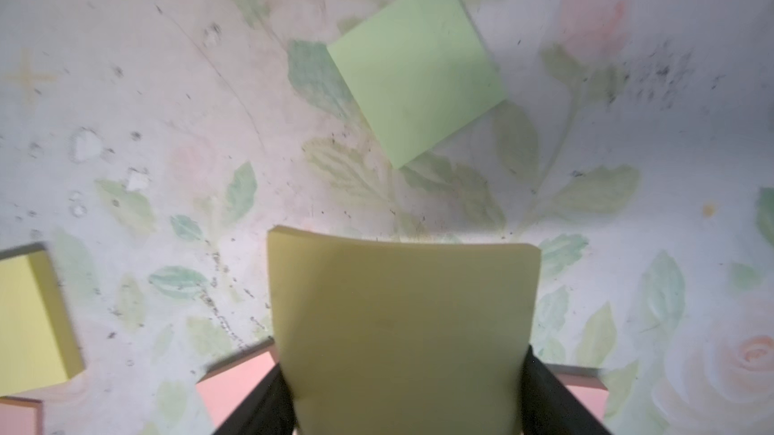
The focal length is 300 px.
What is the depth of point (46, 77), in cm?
18.0
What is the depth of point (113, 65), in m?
0.179
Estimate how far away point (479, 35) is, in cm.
17.5
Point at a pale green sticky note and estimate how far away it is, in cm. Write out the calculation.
Location: (416, 67)
Endpoints: (358, 104), (477, 35)
Size in pixels = sqrt((477 - 358)^2 + (104 - 35)^2) = 138 px
Physical size: about 7.8 cm
Depth = focal length * physical size / size in pixels = 300 * 7.8 / 138 = 17.0 cm
